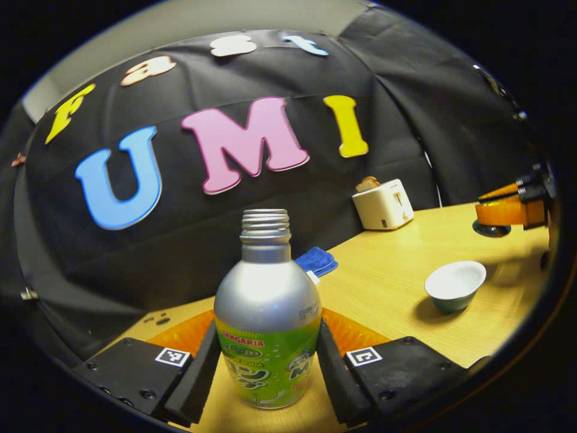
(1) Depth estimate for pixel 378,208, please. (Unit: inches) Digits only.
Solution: 23.5
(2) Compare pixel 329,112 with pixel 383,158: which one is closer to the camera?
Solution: pixel 329,112
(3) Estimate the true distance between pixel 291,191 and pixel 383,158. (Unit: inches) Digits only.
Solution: 18.4
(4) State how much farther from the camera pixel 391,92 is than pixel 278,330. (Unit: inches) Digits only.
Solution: 25.3
